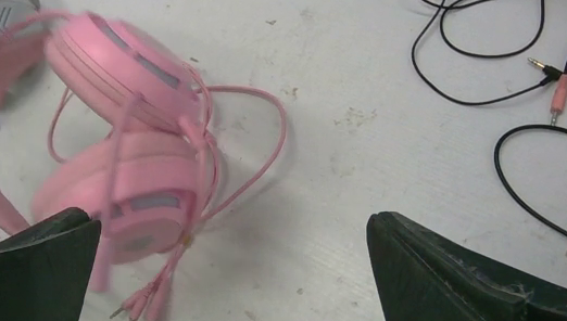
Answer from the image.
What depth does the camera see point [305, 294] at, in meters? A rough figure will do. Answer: 0.38 m
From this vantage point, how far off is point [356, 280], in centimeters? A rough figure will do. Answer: 37 cm
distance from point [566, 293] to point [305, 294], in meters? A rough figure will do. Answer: 0.30 m
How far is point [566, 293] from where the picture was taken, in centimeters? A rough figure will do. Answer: 9 cm
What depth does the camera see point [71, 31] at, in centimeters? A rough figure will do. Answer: 27 cm
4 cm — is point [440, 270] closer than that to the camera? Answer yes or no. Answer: No
